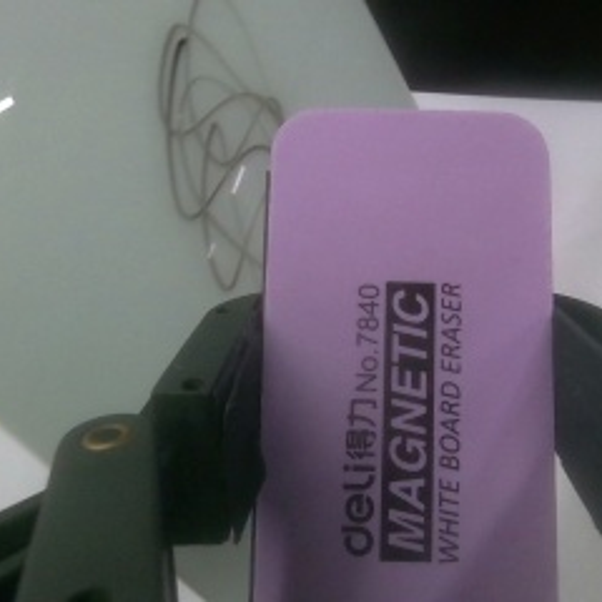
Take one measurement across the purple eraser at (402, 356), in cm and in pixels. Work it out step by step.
Real span ~ 4.3 cm
Edge pixels: (264, 356), (550, 356)
Span in pixels = 550 - 264 = 286 px
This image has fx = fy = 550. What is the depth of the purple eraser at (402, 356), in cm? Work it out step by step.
Depth = focal length * real span / span in pixels = 550 * 4.3 / 286 = 8.3 cm
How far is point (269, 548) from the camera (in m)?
0.078
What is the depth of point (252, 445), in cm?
7.5
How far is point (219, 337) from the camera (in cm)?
7.9
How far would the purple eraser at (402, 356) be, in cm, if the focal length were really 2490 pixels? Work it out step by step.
Depth = focal length * real span / span in pixels = 2490 * 4.3 / 286 = 37.4 cm
